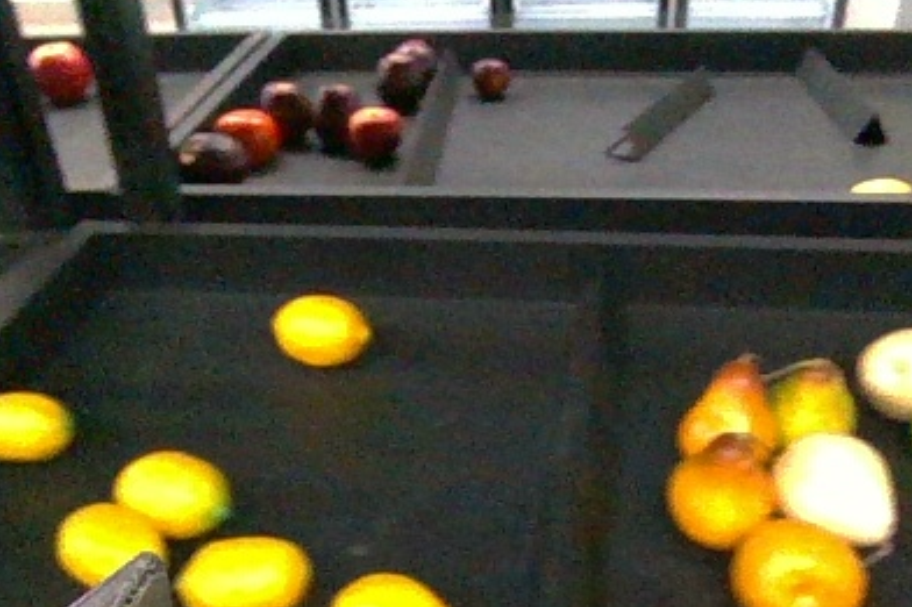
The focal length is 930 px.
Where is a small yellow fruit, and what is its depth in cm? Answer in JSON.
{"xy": [103, 536], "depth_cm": 64.3}
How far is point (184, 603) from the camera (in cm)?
61.9
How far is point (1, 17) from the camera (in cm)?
92.8
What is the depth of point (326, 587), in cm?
64.9
